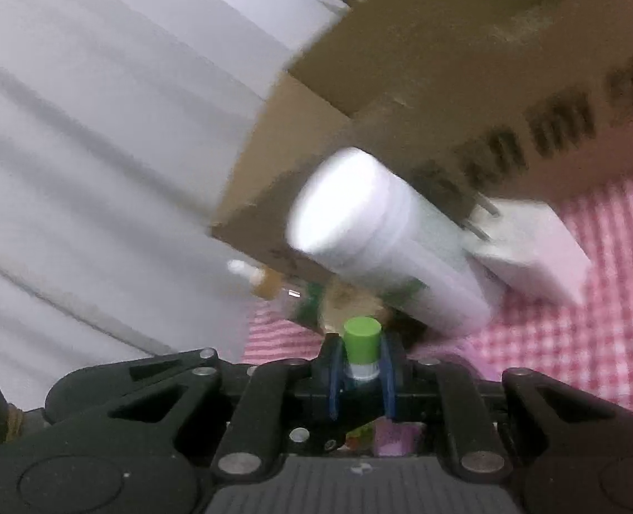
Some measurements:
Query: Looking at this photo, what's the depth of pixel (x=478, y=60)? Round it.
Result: Roughly 15cm from the viewpoint.
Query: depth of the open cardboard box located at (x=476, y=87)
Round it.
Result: The depth is 16cm.
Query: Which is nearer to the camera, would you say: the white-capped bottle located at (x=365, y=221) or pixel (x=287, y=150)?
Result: The white-capped bottle located at (x=365, y=221) is closest.
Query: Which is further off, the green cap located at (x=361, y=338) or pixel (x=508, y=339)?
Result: pixel (x=508, y=339)
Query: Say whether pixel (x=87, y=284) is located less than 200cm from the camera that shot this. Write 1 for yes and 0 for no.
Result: 1
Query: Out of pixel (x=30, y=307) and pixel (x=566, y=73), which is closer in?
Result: Pixel (x=566, y=73), it seems.
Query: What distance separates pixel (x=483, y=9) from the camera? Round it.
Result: 30cm, roughly.
